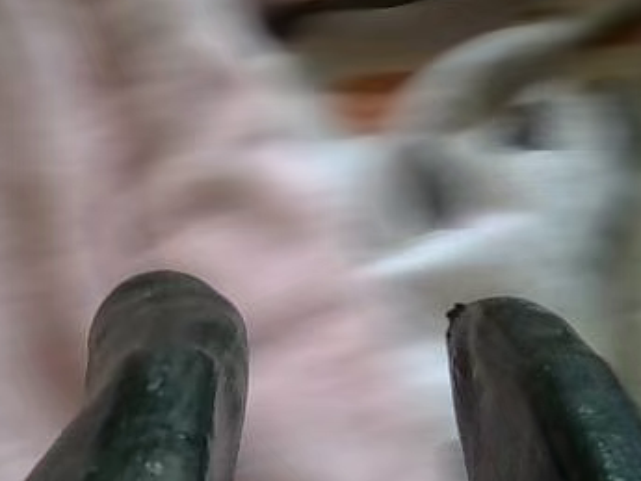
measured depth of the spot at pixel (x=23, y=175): 160 mm
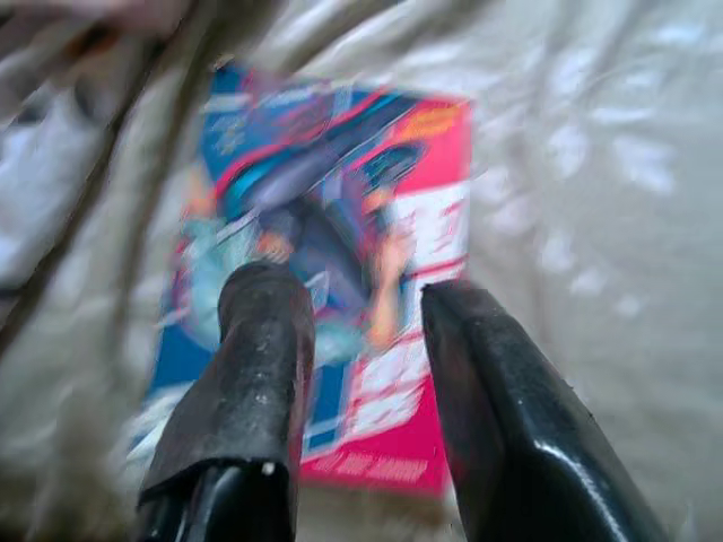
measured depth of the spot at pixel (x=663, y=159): 267 mm
